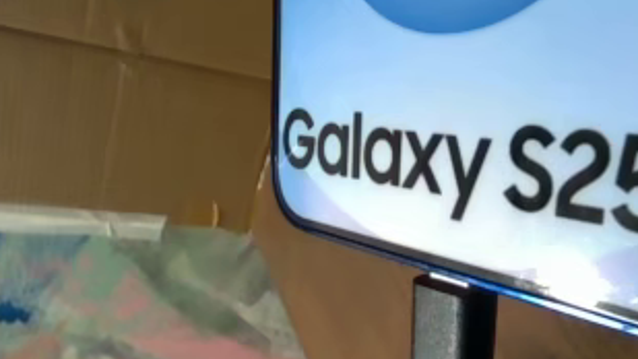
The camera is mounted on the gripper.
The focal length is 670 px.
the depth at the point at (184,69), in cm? Depth: 80.0 centimetres.
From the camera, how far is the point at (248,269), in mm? 970 millimetres.
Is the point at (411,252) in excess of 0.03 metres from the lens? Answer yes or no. yes
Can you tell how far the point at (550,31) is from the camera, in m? About 0.068 metres from the camera.
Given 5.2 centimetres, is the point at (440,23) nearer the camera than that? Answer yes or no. no
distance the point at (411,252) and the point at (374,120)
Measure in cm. About 1.7 centimetres apart.
